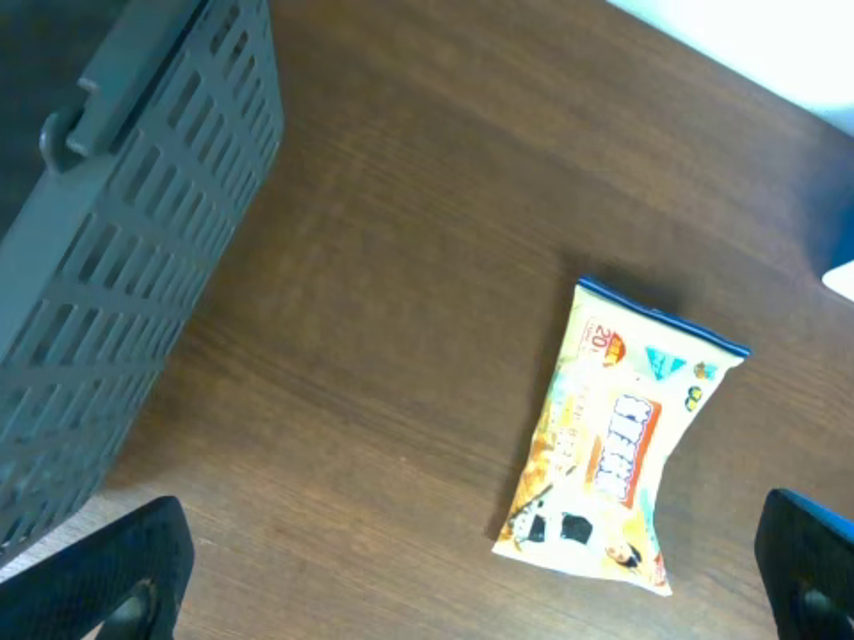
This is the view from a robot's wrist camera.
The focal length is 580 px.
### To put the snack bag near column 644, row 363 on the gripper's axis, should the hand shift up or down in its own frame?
Down.

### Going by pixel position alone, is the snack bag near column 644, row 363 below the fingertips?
No.

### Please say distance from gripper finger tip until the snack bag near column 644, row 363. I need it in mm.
About 361 millimeters.

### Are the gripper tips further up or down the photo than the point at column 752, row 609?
Up.

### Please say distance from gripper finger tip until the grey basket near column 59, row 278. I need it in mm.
roughly 205 millimeters

